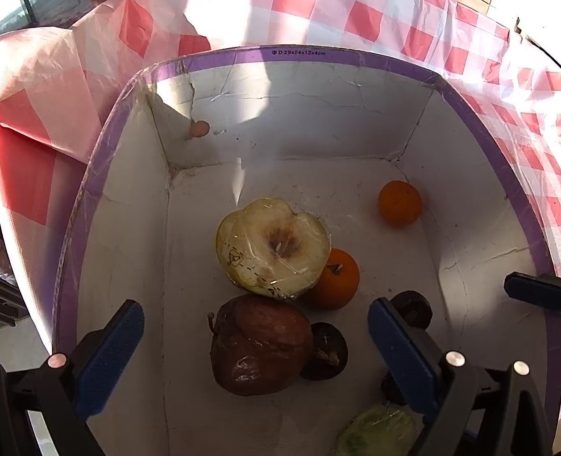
farther from camera: the surface at <317, 395> or the surface at <195, 50>?
=> surface at <195, 50>
distance from camera to the surface at <425, 45>? I need it in inches. Number only.
=> 13.6
Please verify whether the lens is less than 4 inches from the surface at <314, 147>. True or false?
=> False
